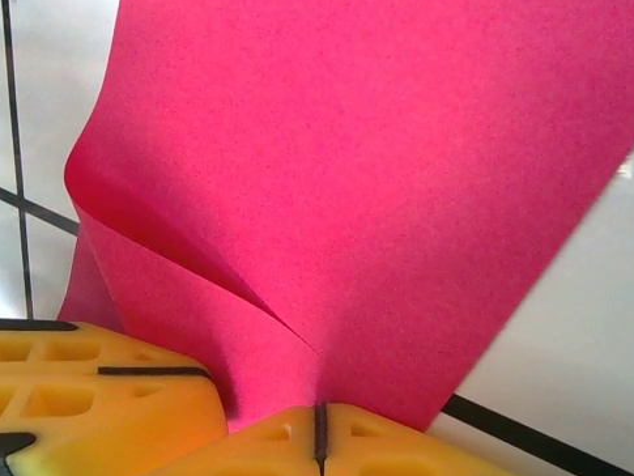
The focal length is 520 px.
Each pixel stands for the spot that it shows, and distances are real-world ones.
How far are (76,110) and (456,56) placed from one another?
0.305ft

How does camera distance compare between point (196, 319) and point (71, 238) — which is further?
point (71, 238)

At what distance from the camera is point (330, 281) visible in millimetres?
88

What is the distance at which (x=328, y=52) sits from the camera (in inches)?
3.13

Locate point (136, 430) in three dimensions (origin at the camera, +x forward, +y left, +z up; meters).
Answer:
(0.088, 0.031, -0.033)

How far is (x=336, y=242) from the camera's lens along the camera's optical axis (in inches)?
3.37

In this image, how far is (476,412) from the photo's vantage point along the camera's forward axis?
7.7 cm

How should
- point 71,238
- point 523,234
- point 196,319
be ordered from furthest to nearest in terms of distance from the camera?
point 71,238
point 196,319
point 523,234

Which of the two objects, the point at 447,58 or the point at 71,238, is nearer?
the point at 447,58

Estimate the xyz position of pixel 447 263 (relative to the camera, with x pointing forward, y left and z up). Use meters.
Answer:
(0.075, -0.019, -0.004)

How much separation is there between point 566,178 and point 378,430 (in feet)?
0.15

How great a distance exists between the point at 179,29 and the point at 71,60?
0.127 feet

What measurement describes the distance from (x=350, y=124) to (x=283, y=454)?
0.05 meters

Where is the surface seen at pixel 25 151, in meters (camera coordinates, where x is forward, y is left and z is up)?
(0.141, 0.080, 0.024)

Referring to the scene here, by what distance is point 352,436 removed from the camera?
0.256 feet

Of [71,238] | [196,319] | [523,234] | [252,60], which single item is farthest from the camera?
[71,238]

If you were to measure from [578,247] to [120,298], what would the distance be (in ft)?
0.33

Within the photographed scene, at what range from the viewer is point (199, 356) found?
112mm

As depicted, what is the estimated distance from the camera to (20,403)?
8.6cm

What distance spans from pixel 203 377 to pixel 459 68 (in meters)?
0.08

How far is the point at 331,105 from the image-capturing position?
8.1 centimetres

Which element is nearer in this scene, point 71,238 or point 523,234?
point 523,234

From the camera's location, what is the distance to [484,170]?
0.07 metres
